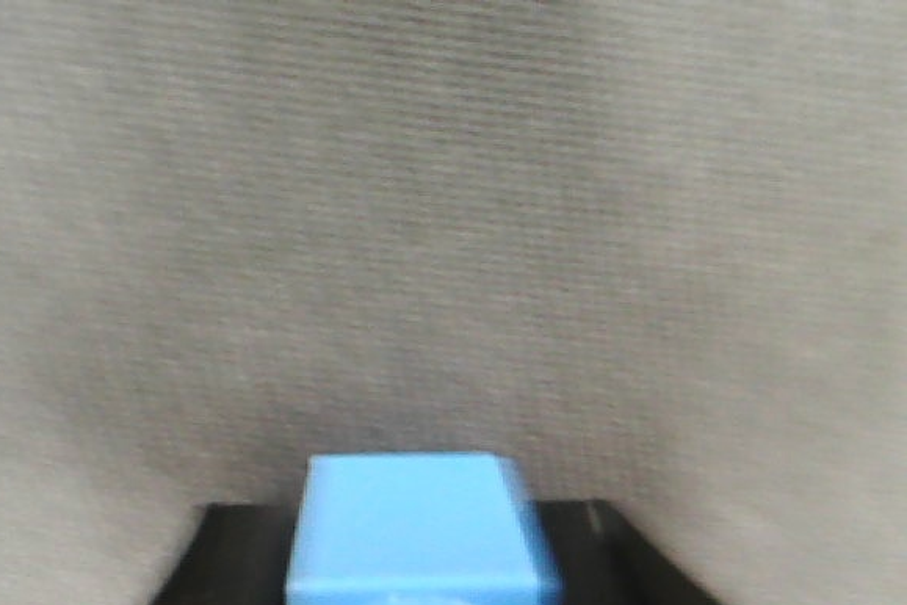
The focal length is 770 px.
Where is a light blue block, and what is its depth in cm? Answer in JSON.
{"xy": [425, 586], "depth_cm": 8.2}
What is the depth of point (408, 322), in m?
0.116
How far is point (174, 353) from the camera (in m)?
0.115
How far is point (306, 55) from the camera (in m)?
0.104
